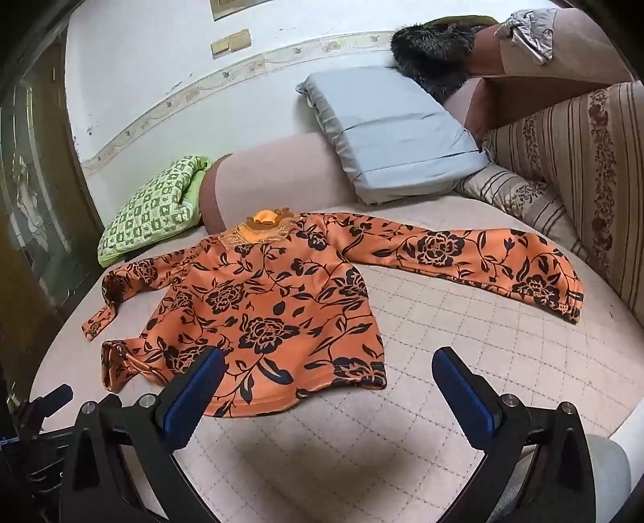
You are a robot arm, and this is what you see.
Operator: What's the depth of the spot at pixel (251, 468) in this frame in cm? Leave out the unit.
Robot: 16.3
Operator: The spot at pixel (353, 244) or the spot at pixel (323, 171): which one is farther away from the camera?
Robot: spot at pixel (323, 171)
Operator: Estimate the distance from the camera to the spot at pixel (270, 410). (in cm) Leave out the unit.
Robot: 20.7
